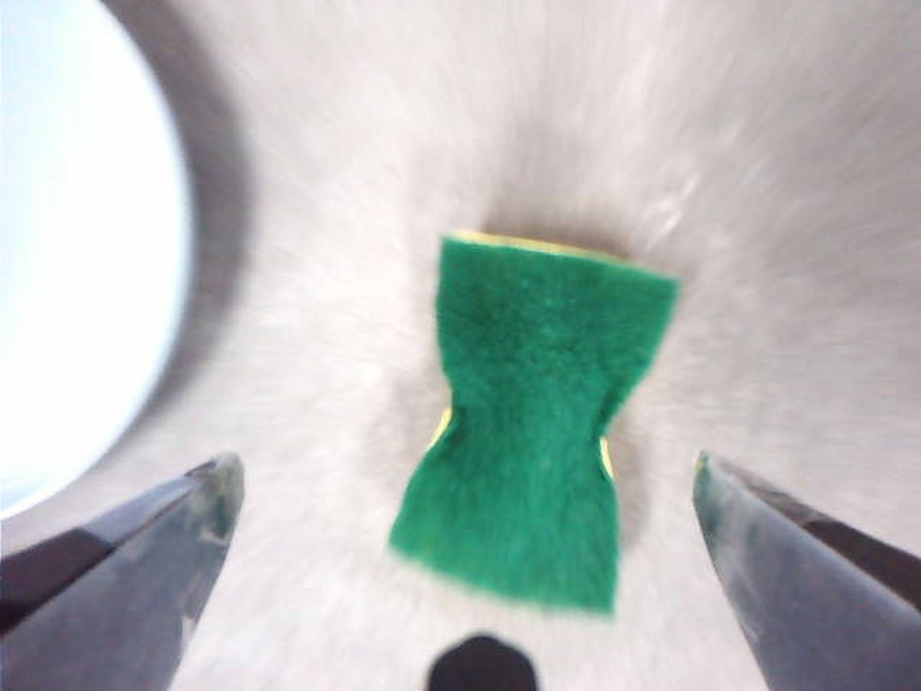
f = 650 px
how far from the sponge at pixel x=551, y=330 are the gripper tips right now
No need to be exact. 2 inches
